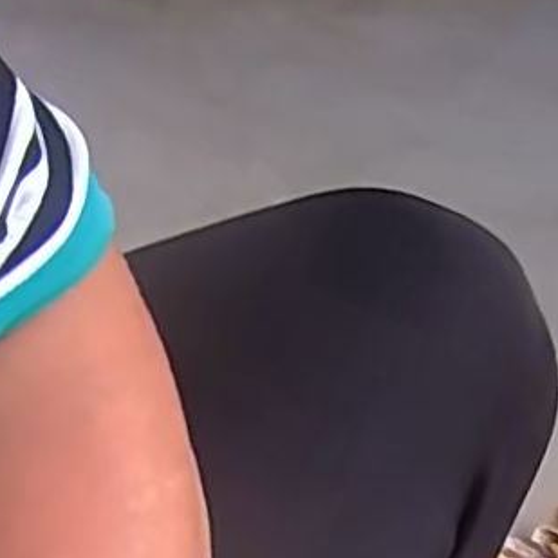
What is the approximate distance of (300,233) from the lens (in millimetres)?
373

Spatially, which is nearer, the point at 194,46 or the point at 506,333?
the point at 506,333

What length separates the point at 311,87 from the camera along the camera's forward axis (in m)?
1.357

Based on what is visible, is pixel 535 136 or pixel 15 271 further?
pixel 535 136

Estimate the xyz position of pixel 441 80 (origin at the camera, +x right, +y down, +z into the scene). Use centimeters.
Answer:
(23.3, -28.4, 148.2)

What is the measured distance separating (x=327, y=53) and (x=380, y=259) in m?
1.303

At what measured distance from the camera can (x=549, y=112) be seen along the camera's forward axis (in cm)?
135.3

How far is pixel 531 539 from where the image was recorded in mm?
757

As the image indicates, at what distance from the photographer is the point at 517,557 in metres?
0.739

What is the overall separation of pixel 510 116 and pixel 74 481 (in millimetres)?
1211

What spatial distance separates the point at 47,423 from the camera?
0.824 ft

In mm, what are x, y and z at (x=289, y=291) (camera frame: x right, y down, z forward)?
(4, 4, 380)

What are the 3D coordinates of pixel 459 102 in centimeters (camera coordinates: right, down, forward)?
(24.9, -24.4, 143.1)

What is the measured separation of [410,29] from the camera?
1547 millimetres

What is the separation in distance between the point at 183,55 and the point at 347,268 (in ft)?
3.975

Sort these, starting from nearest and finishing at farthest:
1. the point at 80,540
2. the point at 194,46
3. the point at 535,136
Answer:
the point at 80,540, the point at 535,136, the point at 194,46

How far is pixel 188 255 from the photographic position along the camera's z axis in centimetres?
38.6

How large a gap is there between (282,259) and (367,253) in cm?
3.2

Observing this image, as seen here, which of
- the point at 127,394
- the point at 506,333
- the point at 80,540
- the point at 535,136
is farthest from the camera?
the point at 535,136

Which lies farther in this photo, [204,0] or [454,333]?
[204,0]

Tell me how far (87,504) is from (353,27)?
1453 mm

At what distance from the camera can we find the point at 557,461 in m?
0.887

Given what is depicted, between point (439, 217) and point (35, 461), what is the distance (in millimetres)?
171
